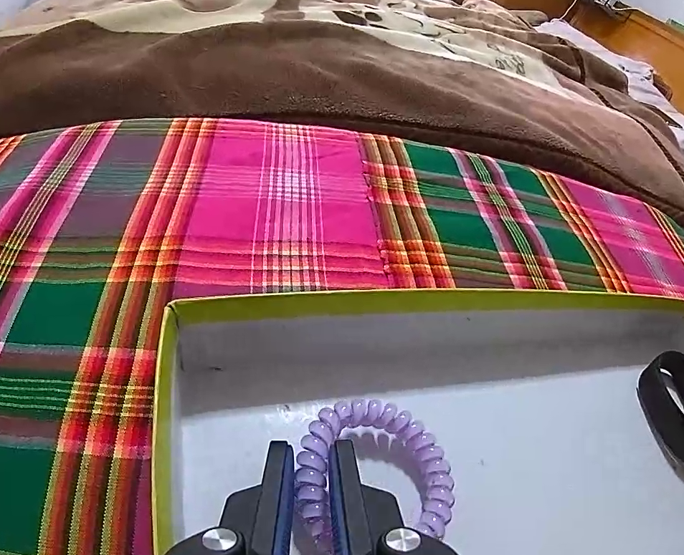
> The spot at column 483, row 410 or the spot at column 644, row 77: which one is farther away from the camera?
It would be the spot at column 644, row 77.
> What's the depth of the spot at column 122, row 295 in this frame (cm)?
The camera is 16.4 cm from the spot at column 122, row 295.
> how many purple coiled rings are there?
Just one.
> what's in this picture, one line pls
A two-jaw gripper is at a purple coil band in a shallow white-lined box on a colorful plaid cloth.
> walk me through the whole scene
A shallow box with a white inside and a yellow-green rim sits on a bright plaid cloth, with a brown and cream blanket behind it. Inside the box, a dark gripper is at a light purple coiled ring, and part of a black object shows at the right edge.
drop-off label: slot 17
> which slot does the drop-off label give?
It gives slot 17.
> how much behind the spot at column 93, row 328 is the brown blanket at column 285, row 54
Give it in cm.
That's about 43.3 cm.
